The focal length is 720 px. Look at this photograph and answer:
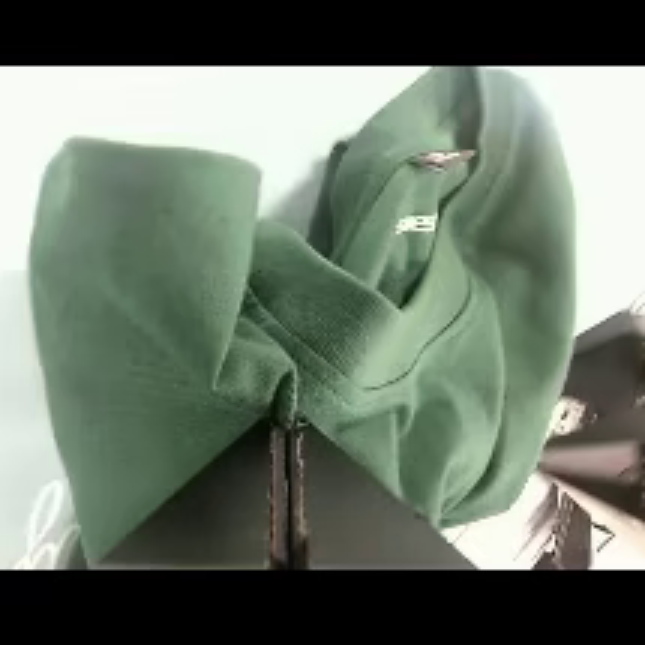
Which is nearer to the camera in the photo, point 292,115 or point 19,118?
point 19,118

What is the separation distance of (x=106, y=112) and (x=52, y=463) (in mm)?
113

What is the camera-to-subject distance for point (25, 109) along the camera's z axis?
195 millimetres

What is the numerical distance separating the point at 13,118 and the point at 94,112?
25 mm

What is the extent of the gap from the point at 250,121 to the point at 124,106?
52 millimetres

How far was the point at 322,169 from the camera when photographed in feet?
0.936

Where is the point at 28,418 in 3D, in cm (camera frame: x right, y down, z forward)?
(-9.1, 3.0, 22.0)

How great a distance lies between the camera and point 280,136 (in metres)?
0.267

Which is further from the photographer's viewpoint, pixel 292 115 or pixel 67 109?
pixel 292 115

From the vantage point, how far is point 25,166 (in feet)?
0.655

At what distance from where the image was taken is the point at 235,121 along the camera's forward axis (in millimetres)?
251

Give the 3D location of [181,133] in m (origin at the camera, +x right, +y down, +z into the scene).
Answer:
(-0.046, -0.062, 0.235)

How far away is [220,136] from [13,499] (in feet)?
0.453

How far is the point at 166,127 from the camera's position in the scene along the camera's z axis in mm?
230

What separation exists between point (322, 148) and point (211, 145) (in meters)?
0.053

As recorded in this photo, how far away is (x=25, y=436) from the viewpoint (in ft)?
0.727

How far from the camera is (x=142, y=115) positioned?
223mm

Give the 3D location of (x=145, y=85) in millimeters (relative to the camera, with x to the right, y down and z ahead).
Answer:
(-54, -73, 220)

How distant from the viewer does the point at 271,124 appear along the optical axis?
0.862ft

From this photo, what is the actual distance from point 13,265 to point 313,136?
0.126 m
